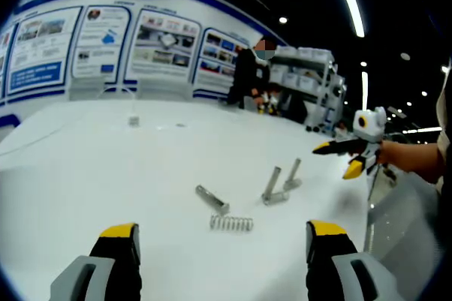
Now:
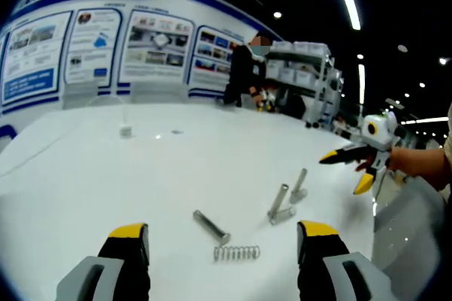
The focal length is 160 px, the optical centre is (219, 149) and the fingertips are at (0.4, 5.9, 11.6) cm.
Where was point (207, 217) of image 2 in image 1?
[208, 190]
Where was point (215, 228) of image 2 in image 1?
[216, 199]
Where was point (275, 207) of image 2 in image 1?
[268, 190]
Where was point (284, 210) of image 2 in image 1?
[277, 193]
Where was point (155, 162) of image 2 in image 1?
[160, 148]
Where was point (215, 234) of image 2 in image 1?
[215, 204]
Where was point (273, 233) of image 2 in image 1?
[267, 211]
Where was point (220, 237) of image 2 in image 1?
[219, 206]
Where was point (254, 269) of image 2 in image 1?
[248, 241]
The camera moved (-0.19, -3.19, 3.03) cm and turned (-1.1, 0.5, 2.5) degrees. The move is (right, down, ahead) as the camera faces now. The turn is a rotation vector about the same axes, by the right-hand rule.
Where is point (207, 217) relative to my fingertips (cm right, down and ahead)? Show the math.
Match in image 1: (208, 190)
Lens distortion: too large to triangulate
Depth by eye ≈ 21.0 cm
Right of the camera ≈ -1.7 cm
Down from the camera ≈ 9.5 cm
From the fingertips = (right, down, depth) - fingertips = (-1.7, 9.5, 21.0) - (0.4, 5.9, 11.6) = (-2.1, 3.6, 9.4) cm
Is that point where the fingertips would close? no
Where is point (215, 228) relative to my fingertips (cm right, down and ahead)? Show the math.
Match in image 1: (216, 199)
Lens distortion: too large to triangulate
Depth by eye ≈ 18.0 cm
Right of the camera ≈ -0.5 cm
Down from the camera ≈ 9.7 cm
From the fingertips = (right, down, depth) - fingertips = (-0.5, 9.7, 18.0) - (0.4, 5.9, 11.6) = (-0.9, 3.8, 6.4) cm
Is that point where the fingertips would close? no
